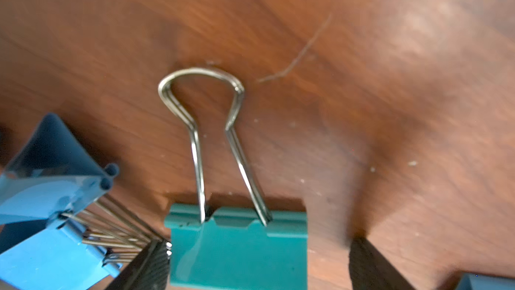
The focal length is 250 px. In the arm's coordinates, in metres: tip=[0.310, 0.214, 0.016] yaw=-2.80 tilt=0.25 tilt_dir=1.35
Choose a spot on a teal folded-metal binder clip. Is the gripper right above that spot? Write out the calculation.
Teal folded-metal binder clip: at (238, 250)
Where the gripper would land: (262, 255)
Gap right in the image: about -0.008 m
Gap up in the image: about 0.011 m
Image right, in the arm's axes = (cos(yaw), sin(yaw)) = (cos(-2.80), sin(-2.80)) = (-0.942, -0.335)
Image up, in the arm's axes = (-sin(yaw), cos(yaw)) = (0.335, -0.942)
Move = gap right * image right + gap up * image up = -0.008 * (-0.942, -0.335) + 0.011 * (0.335, -0.942) = (0.011, -0.008) m
Goal = tip + move = (0.310, 0.214) + (0.011, -0.008) = (0.321, 0.206) m
Length of the move = sqrt(0.011^2 + (-0.008)^2) = 0.014 m
Lined up (within 0.02 m)? 0.014 < 0.02, so yes
